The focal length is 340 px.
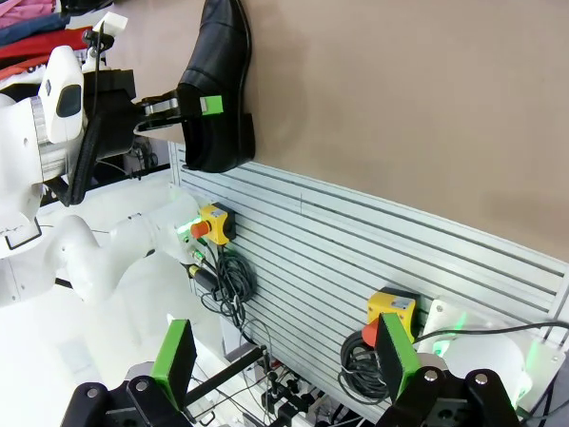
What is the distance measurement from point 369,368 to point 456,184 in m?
0.46

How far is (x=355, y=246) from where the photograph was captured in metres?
0.60

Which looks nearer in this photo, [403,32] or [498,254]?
[403,32]

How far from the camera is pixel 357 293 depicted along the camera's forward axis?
0.64 meters

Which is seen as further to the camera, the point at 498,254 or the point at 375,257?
the point at 375,257

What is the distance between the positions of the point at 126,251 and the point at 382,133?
2.261ft

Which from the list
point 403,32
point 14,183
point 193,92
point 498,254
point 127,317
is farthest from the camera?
point 127,317

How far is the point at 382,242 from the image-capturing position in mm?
557

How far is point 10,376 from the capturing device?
136.5cm

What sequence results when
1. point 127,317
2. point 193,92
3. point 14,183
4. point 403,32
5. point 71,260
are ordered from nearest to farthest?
1. point 14,183
2. point 403,32
3. point 193,92
4. point 71,260
5. point 127,317

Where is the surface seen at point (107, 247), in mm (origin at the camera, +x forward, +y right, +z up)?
(760, -428, -81)

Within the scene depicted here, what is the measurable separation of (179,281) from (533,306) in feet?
6.76

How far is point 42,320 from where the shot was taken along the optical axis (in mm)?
1505

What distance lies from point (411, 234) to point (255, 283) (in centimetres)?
48.1

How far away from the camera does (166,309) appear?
83.43 inches

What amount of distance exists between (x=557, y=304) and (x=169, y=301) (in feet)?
7.04

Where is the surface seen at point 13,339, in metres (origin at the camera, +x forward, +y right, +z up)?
(1.382, -1.491, -0.686)

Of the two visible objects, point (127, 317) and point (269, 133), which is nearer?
point (269, 133)

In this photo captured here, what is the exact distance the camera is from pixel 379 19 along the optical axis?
0.987 feet

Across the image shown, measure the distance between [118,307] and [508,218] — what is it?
208.5 centimetres

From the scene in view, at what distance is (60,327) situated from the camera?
62.92 inches

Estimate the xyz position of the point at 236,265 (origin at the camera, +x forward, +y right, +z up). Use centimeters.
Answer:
(88.2, -12.5, -13.6)

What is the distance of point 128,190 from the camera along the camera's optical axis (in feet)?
3.77
